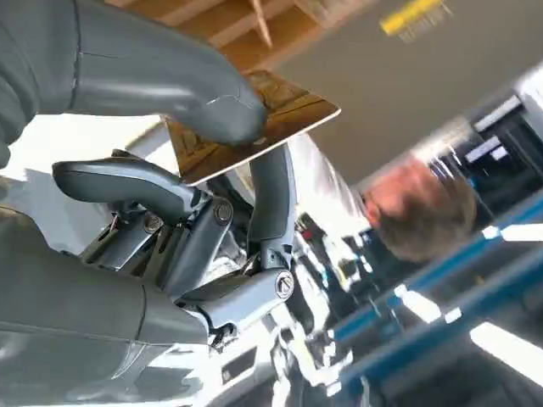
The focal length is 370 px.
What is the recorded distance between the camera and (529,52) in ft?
1.21

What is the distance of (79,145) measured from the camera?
0.46 m

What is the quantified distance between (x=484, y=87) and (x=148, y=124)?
412mm

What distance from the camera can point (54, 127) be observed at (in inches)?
15.82

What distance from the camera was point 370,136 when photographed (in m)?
0.39

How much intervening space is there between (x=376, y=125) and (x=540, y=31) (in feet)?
0.60

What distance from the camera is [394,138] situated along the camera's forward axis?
0.38 metres

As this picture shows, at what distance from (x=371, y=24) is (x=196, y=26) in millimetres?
261

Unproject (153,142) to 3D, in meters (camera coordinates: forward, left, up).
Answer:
(0.533, 0.174, 0.090)

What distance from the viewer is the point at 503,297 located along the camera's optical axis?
11.091ft

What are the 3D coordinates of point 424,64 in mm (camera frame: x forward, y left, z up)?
(397, -163, 150)

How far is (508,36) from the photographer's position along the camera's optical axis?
1.249 feet

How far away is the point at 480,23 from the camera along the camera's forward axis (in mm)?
393

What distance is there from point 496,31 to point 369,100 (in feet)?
0.48

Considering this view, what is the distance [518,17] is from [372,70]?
0.15 metres

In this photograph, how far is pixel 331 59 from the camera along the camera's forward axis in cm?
42.9

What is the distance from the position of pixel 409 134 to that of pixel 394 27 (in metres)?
0.14

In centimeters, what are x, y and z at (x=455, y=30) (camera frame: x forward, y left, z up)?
(39.9, -19.7, 18.6)
